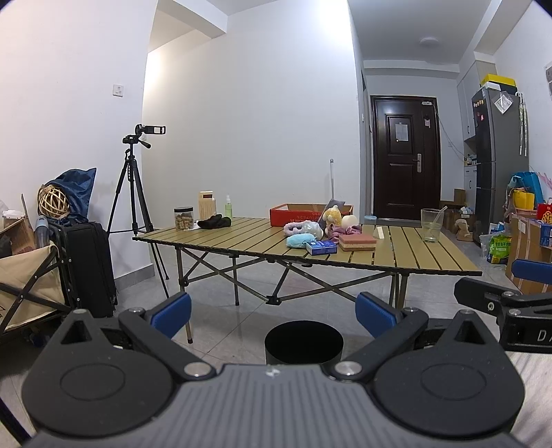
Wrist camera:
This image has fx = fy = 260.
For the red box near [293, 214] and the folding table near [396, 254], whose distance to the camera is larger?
the red box
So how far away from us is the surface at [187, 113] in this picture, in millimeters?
2691 millimeters
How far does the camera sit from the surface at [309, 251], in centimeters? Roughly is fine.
70 centimeters
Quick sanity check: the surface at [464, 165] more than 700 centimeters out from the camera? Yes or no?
no
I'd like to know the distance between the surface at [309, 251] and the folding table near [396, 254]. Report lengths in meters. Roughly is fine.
0.25 meters
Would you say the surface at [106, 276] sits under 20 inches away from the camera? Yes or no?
no
